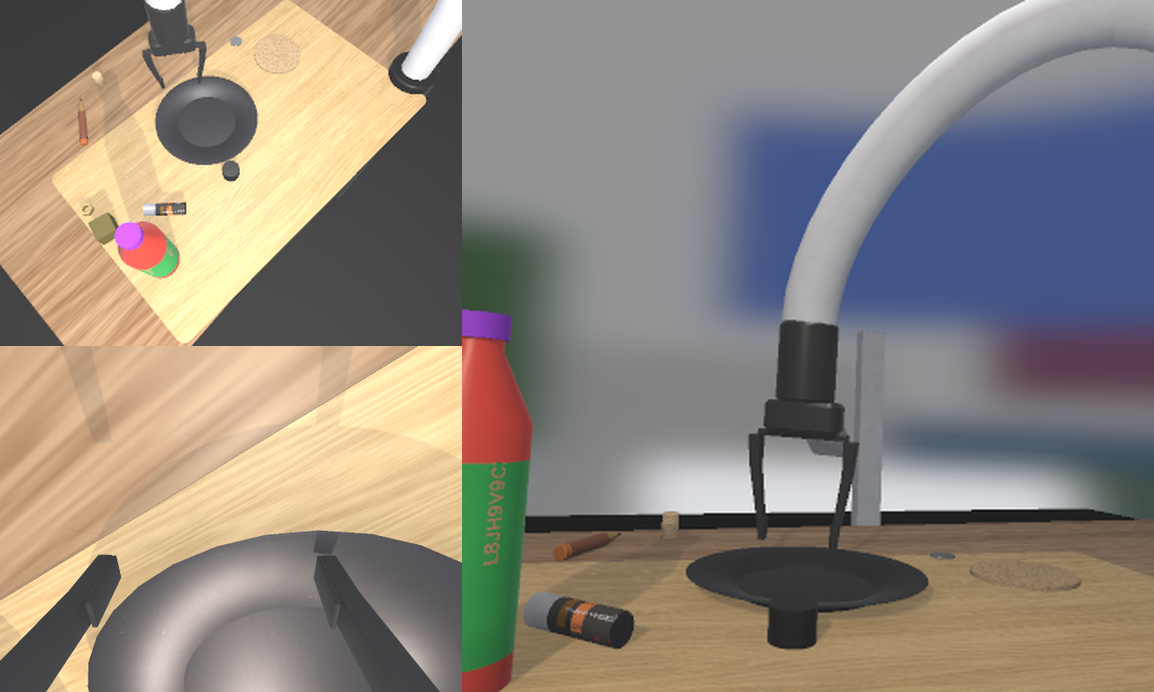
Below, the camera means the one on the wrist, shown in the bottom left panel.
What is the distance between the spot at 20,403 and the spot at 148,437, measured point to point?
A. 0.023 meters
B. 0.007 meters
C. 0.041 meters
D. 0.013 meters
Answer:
C.
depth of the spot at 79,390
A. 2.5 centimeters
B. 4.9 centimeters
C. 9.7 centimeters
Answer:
C.
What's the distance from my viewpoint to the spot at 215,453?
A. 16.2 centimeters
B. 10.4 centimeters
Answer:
B.
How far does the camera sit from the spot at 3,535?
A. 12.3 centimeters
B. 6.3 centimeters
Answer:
A.
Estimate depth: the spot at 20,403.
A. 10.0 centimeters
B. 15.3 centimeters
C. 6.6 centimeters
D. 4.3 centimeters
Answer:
A.
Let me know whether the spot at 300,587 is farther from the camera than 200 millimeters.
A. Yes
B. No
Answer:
B.
